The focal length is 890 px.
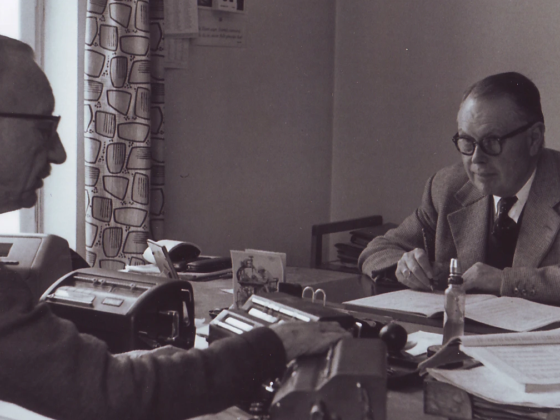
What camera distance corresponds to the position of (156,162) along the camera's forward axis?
3469mm

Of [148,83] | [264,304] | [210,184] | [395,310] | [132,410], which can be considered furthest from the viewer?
[210,184]

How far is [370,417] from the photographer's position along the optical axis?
3.71 ft

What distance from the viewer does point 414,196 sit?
4381mm

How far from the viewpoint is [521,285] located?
226cm

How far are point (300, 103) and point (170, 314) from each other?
9.55 ft

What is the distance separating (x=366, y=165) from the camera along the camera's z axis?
4.55 meters

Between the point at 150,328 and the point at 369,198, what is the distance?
9.94 ft

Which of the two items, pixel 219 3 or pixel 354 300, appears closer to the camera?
pixel 354 300

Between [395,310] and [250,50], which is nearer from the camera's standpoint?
[395,310]

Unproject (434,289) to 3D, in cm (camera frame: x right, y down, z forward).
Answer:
(40, 21, 236)

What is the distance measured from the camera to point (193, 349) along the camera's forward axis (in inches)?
49.9

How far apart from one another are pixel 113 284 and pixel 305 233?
291 cm

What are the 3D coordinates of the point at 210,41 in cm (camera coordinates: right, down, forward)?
(-31, -74, 390)

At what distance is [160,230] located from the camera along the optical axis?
3.48m

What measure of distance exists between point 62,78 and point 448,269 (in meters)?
1.80

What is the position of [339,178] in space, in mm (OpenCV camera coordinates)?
(310, -167, 4669)

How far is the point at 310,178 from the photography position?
457 cm

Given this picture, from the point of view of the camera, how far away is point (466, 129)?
8.27 feet

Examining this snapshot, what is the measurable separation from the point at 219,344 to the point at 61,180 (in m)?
2.38

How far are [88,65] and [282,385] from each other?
91.1 inches

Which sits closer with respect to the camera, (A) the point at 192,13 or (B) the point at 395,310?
(B) the point at 395,310

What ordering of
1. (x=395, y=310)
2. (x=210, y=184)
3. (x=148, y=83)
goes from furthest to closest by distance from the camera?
1. (x=210, y=184)
2. (x=148, y=83)
3. (x=395, y=310)
